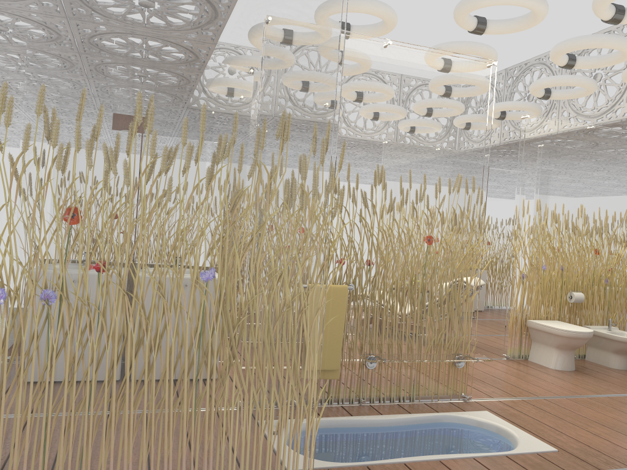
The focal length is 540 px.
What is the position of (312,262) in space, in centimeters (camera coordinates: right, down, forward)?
(0, 12, 239)

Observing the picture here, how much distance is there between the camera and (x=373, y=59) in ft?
12.5

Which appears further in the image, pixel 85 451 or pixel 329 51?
pixel 329 51

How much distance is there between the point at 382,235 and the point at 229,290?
1.81m

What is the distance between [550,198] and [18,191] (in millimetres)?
5295

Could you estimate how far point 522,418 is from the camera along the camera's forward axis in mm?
3837

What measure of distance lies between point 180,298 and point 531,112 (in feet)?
21.7

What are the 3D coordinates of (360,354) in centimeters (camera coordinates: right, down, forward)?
(32, 83, 375)

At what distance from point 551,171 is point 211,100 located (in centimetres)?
469

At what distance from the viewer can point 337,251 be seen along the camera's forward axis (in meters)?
3.77

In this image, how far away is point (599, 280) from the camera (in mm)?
6099

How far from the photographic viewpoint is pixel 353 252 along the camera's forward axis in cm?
380

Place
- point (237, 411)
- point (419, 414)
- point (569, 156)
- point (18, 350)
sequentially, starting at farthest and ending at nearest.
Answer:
point (569, 156), point (419, 414), point (237, 411), point (18, 350)

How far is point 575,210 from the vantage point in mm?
5959

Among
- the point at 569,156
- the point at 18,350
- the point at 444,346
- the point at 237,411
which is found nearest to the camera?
the point at 18,350

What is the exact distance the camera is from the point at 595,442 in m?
3.47

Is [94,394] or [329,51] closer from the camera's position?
[94,394]

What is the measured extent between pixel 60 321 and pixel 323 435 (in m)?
1.89

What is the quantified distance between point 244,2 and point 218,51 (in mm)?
239

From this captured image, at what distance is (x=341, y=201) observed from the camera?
2.49 metres

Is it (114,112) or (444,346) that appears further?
(444,346)

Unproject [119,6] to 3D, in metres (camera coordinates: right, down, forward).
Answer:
(-0.76, -0.89, 2.11)

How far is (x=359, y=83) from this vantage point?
12.4 feet
